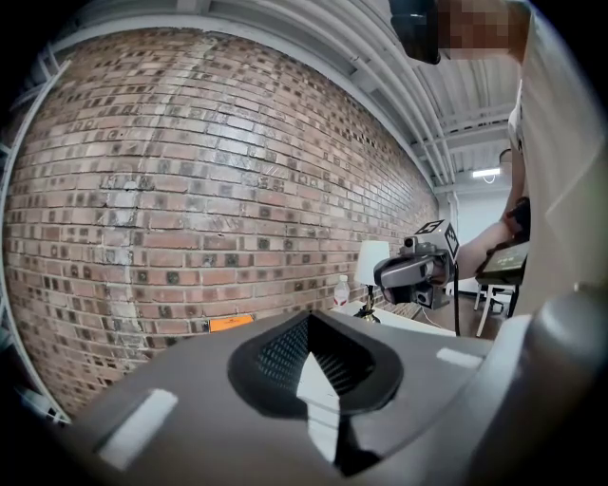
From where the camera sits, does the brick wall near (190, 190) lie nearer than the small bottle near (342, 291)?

yes

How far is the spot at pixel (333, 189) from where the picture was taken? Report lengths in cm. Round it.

~72 cm

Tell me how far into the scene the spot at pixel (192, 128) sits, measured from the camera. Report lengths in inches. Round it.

~14 in

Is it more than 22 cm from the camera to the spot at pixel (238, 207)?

yes

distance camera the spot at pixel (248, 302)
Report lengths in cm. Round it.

~49 cm

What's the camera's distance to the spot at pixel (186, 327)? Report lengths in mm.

~364 mm

